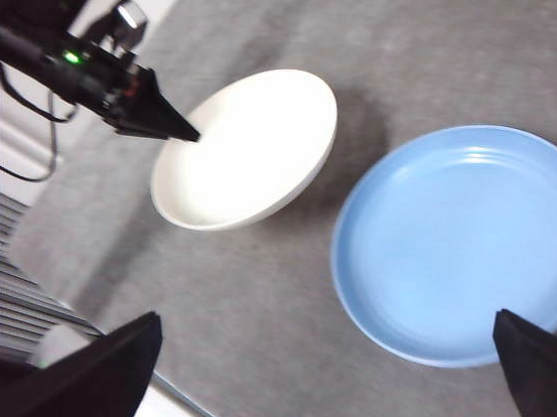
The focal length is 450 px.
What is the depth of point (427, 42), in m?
0.481
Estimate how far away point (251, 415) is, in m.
0.384
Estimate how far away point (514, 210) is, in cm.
35.2
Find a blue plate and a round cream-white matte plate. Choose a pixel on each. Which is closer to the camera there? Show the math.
Blue plate: pixel (476, 220), depth ≈ 36.2 cm
Round cream-white matte plate: pixel (266, 127), depth ≈ 47.7 cm
Comparison: 36.2 < 47.7
Closer to the camera: blue plate
